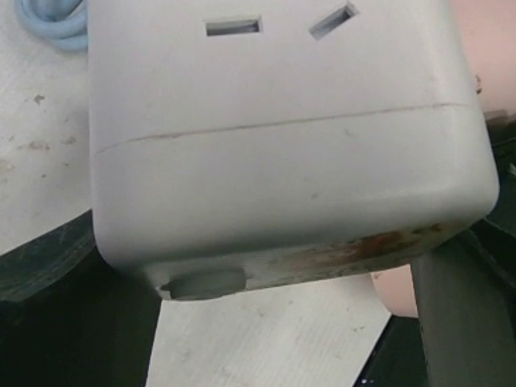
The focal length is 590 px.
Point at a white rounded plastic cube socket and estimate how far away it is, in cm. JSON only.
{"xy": [294, 167], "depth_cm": 7.7}
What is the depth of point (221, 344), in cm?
28.9
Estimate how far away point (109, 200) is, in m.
0.075
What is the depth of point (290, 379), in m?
0.306
